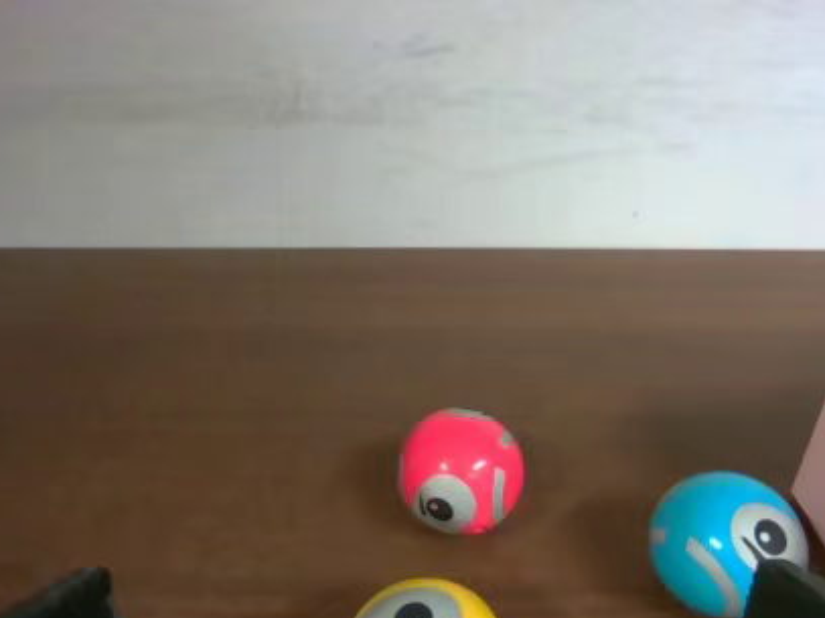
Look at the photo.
**Question:** Determine the physical width of the red ball at pixel (463, 458).
a: 10.3 centimetres
b: 5.5 centimetres
**Answer:** b

**Question:** Give me the range from the camera to the red ball at pixel (463, 458).
a: 50.6 centimetres
b: 88.2 centimetres
c: 29.1 centimetres
**Answer:** c

